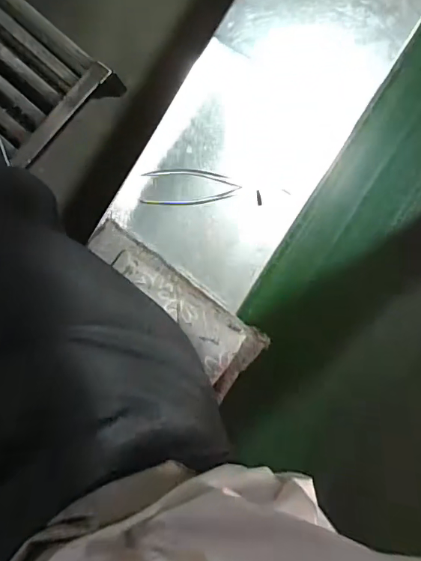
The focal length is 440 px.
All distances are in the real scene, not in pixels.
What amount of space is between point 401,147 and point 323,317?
27.0 cm

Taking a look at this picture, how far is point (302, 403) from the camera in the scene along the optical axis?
632 mm

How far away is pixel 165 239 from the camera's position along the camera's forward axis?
1.896 feet

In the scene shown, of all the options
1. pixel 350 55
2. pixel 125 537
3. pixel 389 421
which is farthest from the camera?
pixel 389 421

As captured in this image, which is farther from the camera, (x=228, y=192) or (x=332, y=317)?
(x=332, y=317)

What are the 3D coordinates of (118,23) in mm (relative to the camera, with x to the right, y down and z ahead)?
(-303, -846, 1288)

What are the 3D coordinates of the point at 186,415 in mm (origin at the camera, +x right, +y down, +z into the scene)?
(-25, 125, 462)

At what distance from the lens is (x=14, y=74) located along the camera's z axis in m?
0.930

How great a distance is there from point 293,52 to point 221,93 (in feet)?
0.373

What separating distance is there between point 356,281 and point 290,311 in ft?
0.331

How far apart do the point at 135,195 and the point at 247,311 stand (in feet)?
0.748

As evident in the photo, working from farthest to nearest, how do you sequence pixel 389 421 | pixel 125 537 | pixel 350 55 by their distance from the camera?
pixel 389 421 → pixel 350 55 → pixel 125 537

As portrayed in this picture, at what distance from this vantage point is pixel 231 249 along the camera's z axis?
0.592 metres

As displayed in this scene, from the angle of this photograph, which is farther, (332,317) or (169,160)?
(332,317)

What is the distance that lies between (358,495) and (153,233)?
40.2 centimetres

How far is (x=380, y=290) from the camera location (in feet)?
2.049

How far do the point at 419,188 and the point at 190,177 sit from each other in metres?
0.321

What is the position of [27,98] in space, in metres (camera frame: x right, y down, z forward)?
(-0.433, -0.428, 0.947)

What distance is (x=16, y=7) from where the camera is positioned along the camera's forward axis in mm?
881

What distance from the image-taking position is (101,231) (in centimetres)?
54.7

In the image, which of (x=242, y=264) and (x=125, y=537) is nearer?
(x=125, y=537)

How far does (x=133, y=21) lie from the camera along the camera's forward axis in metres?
1.289

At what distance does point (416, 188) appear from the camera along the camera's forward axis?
60.4 cm
